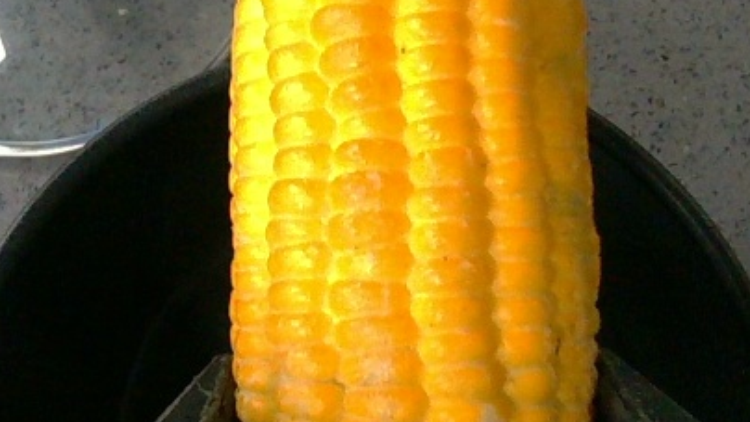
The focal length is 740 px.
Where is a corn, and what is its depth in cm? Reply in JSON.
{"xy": [407, 235], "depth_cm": 8.3}
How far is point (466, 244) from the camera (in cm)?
8.2
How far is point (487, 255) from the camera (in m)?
0.083
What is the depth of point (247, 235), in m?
0.090
